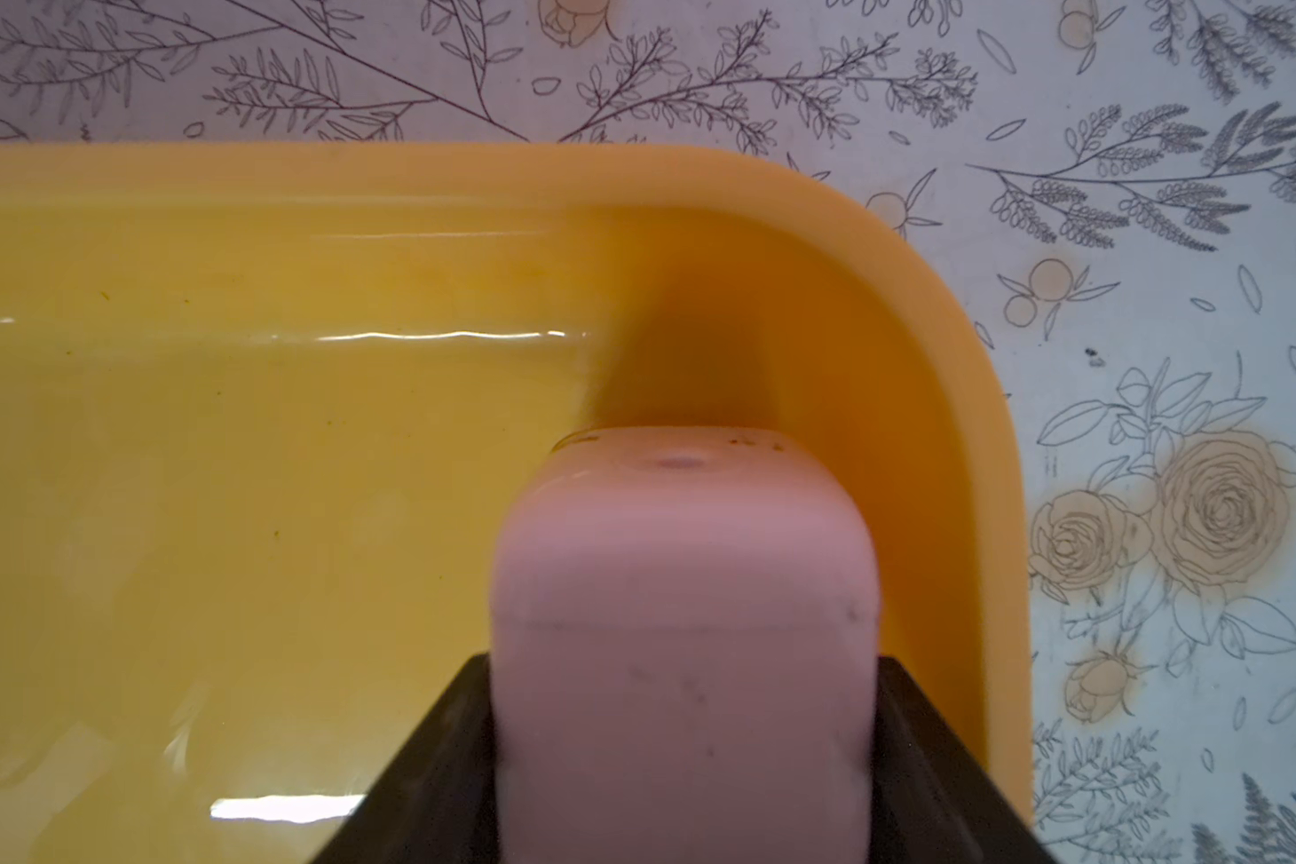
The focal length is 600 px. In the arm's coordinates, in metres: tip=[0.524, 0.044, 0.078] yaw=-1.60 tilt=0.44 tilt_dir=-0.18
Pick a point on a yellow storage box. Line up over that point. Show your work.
Yellow storage box: at (972, 425)
Spot straight below the gripper: (655, 557)
Error right in the image ≈ 0.041 m
Error up in the image ≈ 0.042 m
Image right, in the arm's axes = (cos(yaw), sin(yaw)) = (cos(-1.60), sin(-1.60)) = (-0.029, -1.000)
Image up, in the arm's axes = (-sin(yaw), cos(yaw)) = (1.000, -0.029)
Move = error right * image right + error up * image up = 0.041 * (-0.029, -1.000) + 0.042 * (1.000, -0.029) = (0.041, -0.042) m
New position = tip + move = (0.524, 0.044) + (0.041, -0.042) = (0.565, 0.002) m
Length of the move = sqrt(0.041^2 + (-0.042)^2) = 0.059 m
Lined up to begin with (within 0.02 m)? 0.059 >= 0.02, so no
